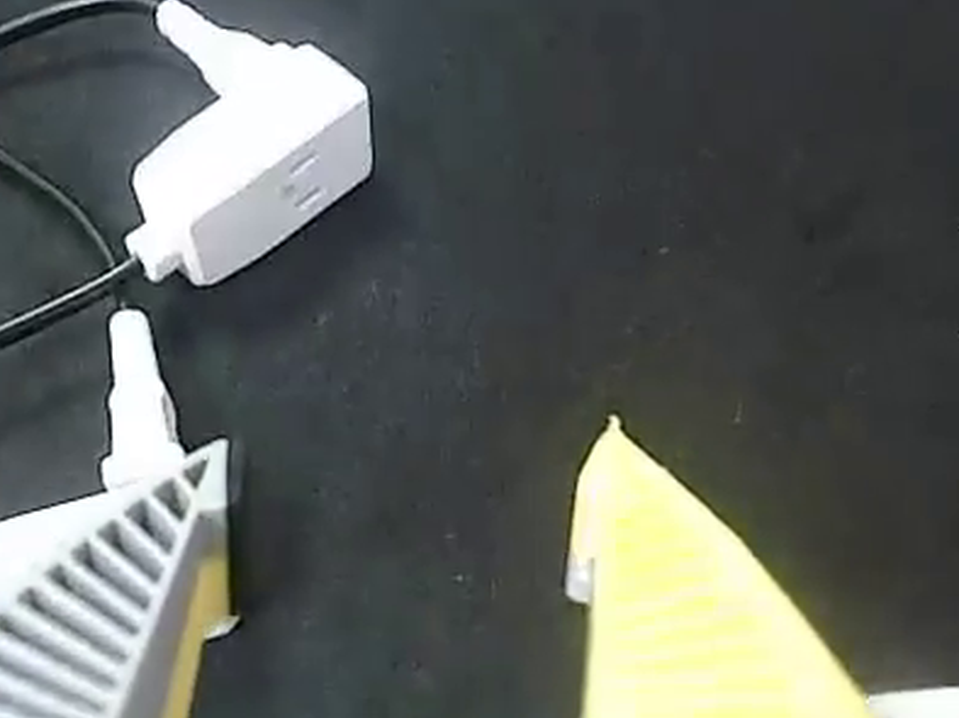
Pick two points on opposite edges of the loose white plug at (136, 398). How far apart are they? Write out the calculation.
Real size ≈ 1.3 cm
Endpoints: (107, 397), (172, 400)
Size in the image = √((172 − 107)² + (400 − 397)²) = 65 px
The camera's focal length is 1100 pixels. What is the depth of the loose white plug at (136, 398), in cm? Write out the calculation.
Depth = focal length × real size ÷ size in the image = 1100 × 1.3 ÷ 65 = 22.0 cm
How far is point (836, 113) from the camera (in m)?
0.25
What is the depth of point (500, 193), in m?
0.25
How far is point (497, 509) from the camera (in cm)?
21.0
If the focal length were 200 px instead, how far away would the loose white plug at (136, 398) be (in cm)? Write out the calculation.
Depth = focal length × real size ÷ size in the image = 200 × 1.3 ÷ 65 = 4.0 cm
